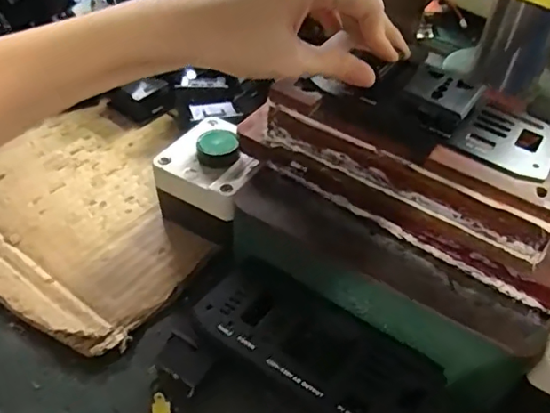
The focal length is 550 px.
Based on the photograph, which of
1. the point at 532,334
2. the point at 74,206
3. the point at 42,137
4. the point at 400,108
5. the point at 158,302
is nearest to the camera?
the point at 532,334

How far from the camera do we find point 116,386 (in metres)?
0.320

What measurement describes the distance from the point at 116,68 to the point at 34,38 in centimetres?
3.9

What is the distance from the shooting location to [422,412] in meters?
0.304

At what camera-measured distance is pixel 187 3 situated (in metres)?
0.283

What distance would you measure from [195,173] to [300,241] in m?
0.096

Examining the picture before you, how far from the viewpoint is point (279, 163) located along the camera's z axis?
1.139 ft

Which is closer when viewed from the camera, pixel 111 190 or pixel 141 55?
pixel 141 55

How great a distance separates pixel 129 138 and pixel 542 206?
1.064 ft

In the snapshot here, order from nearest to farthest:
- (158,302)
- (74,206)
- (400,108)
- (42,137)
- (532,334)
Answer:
(532,334)
(400,108)
(158,302)
(74,206)
(42,137)

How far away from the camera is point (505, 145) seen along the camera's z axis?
0.987 ft

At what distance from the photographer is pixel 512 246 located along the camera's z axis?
0.945ft

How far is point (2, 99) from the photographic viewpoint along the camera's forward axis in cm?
26.4

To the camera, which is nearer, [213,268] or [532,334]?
[532,334]

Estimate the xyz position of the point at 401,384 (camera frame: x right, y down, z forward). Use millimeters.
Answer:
(73, 102, 307)

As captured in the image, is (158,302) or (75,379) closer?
(75,379)

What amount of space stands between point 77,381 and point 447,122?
0.258m

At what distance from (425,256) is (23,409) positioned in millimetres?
241

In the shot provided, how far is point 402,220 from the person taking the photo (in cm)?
31.1

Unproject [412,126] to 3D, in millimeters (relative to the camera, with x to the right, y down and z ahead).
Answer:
(78, -45, 308)

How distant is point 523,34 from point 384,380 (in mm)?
277

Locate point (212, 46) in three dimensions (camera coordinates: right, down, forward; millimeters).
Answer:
(-32, -83, 290)

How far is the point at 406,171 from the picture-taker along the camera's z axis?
0.996ft
